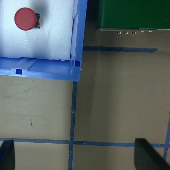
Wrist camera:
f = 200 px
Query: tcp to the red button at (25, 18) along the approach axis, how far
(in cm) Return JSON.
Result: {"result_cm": 18.9}
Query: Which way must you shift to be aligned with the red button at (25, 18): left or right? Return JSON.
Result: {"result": "left"}
